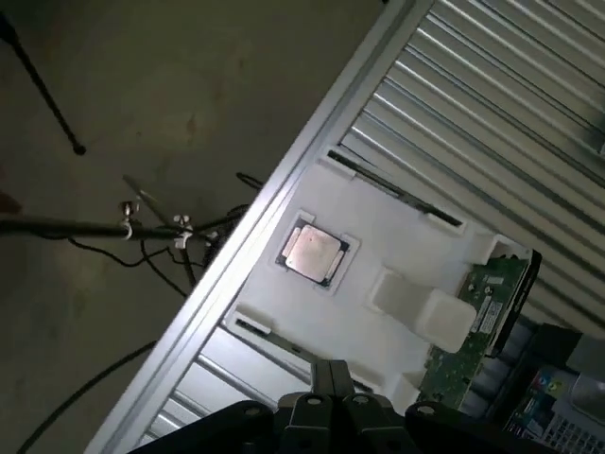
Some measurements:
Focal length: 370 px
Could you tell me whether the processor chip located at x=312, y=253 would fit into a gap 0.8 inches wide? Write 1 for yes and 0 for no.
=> 0
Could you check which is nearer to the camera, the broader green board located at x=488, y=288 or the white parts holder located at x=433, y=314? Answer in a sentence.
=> Of the broader green board located at x=488, y=288 and the white parts holder located at x=433, y=314, the one in front from the camera's view is the white parts holder.
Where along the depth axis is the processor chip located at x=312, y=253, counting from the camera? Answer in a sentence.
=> The estimated depth of the processor chip located at x=312, y=253 from the camera is 13.0 inches.
